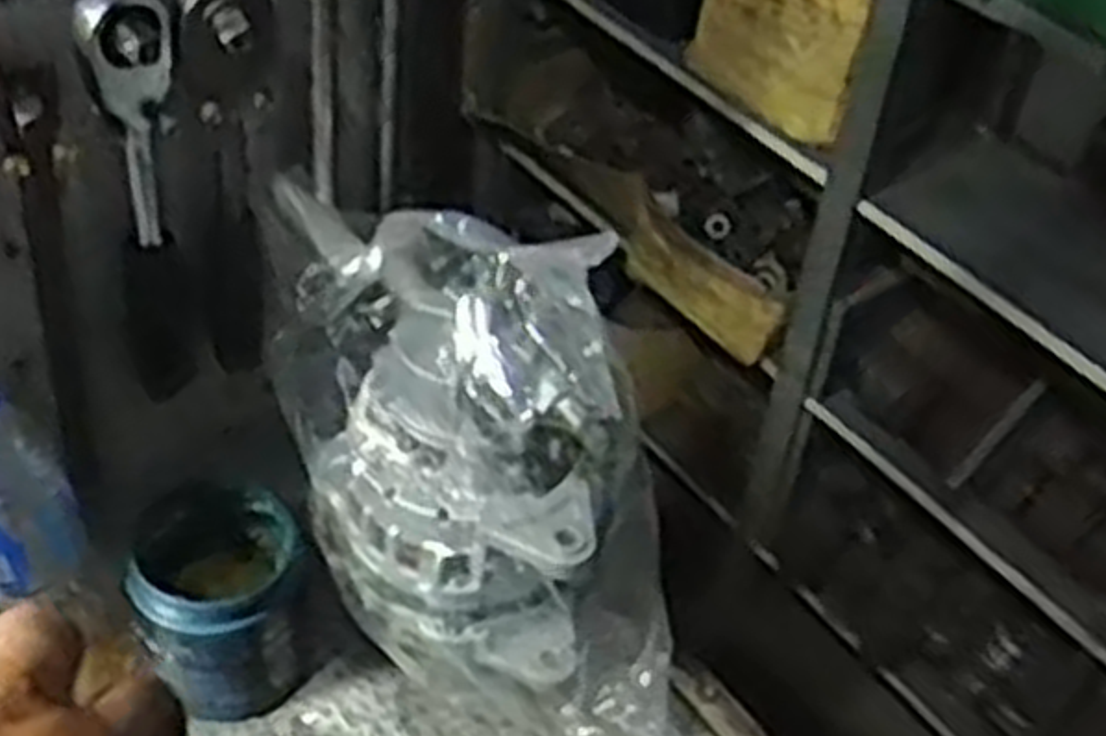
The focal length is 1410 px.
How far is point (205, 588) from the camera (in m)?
0.72
